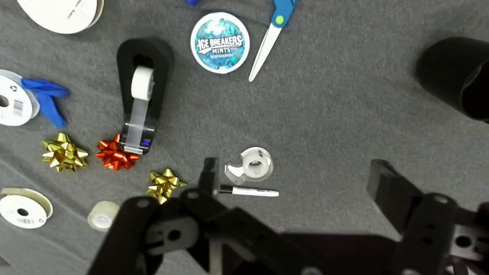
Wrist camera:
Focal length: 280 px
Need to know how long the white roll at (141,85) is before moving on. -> 0.041 m.
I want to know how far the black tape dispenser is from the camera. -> 0.338 m.
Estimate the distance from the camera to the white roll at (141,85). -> 0.351 m.
